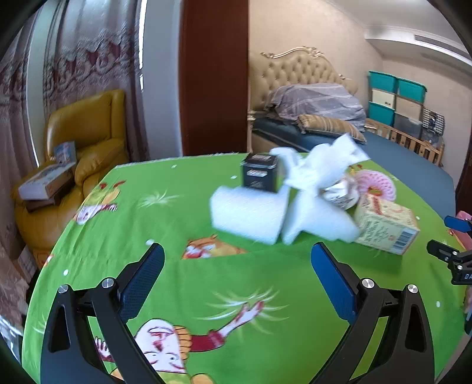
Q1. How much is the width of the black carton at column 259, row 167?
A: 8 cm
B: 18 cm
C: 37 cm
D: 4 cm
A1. D

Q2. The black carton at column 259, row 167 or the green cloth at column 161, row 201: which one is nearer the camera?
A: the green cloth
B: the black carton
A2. B

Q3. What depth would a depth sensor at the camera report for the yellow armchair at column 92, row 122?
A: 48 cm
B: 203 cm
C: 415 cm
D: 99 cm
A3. D

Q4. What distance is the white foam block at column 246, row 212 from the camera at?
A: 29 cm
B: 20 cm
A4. B

